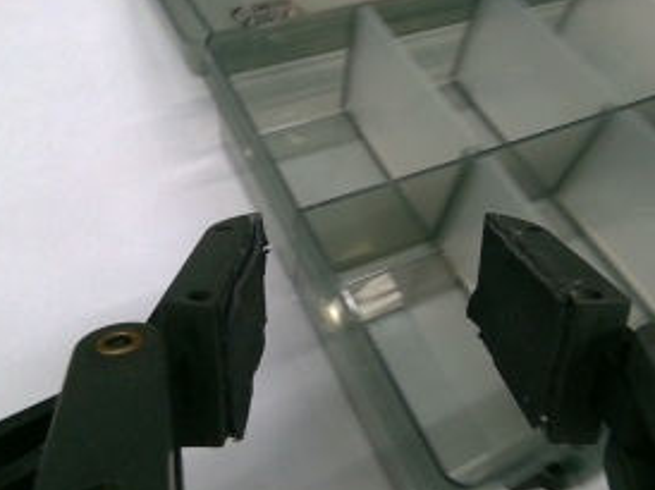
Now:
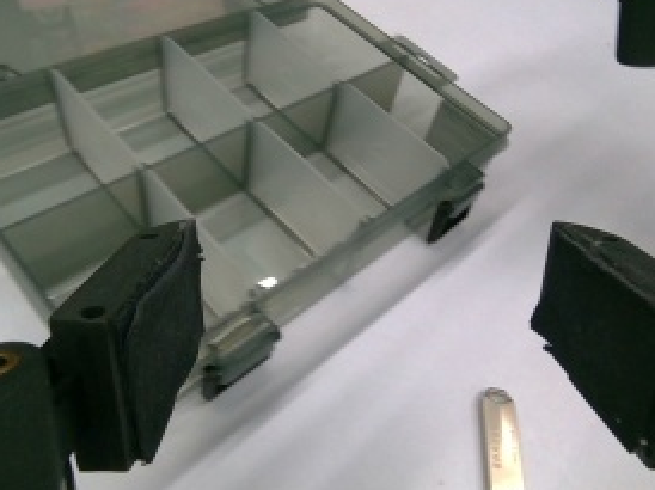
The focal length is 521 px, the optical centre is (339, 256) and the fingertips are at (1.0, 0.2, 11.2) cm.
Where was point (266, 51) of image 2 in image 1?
[601, 15]
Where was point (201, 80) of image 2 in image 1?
[535, 42]
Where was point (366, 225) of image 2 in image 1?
out of view
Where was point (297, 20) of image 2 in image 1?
out of view
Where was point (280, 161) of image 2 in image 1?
[640, 167]
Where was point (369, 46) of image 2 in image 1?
out of view
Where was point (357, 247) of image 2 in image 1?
out of view
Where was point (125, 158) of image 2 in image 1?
[443, 134]
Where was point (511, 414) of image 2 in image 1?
out of view
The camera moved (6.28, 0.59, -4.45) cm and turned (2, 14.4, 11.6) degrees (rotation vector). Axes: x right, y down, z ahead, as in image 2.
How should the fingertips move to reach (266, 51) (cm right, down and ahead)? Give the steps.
Same point in image 1: (601, 15)
Lens distortion: small
With the camera's turn undone = (601, 15) rotated by (-2, -14.4, -11.6) degrees = (405, 23)
Parallax in x = 405 − 266 = 139 px
Pixels from centre = 405 − 339 = 66 px
Depth = (focal length × move right − pixels from centre × move ahead) / parallax = (521 × 6.28 − 66 × (-4.45)) / 139 = (3271.88 − (-293.7)) / 139 = 3565.58 / 139 = 25.7 cm
Right of the camera = (x − centre x) × depth / focal length = (266 − 339) × 25.7 / 521 = -3.6 cm
Down from the camera = (y − centre y) × depth / focal length = (51 − 256) × 25.7 / 521 = -10.1 cm
From the fingertips = (right, down, depth) − fingertips = (-3.6, -10.1, 25.7) − (1.0, 0.2, 11.2) = (-4.6, -10.3, 14.5) cm
If I closed now, would that point be between the fingertips? no
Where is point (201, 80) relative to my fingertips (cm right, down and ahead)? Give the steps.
Same point in image 1: (535, 42)
Lens distortion: small
With the camera's turn undone = (535, 42) rotated by (-2, -14.4, -11.6) degrees = (354, 53)
Parallax in x = 354 − 201 = 153 px
Pixels from centre = 354 − 339 = 15 px
Depth = (focal length × move right − pixels from centre × move ahead) / parallax = (521 × 6.28 − 15 × (-4.45)) / 153 = (3271.88 − (-66.75)) / 153 = 3338.63 / 153 = 21.8 cm
Right of the camera = (x − centre x) × depth / focal length = (201 − 339) × 21.8 / 521 = -5.8 cm
Down from the camera = (y − centre y) × depth / focal length = (80 − 256) × 21.8 / 521 = -7.4 cm
From the fingertips = (right, down, depth) − fingertips = (-5.8, -7.4, 21.8) − (1.0, 0.2, 11.2) = (-6.8, -7.6, 10.6) cm
If I closed now, would that point be between the fingertips? no
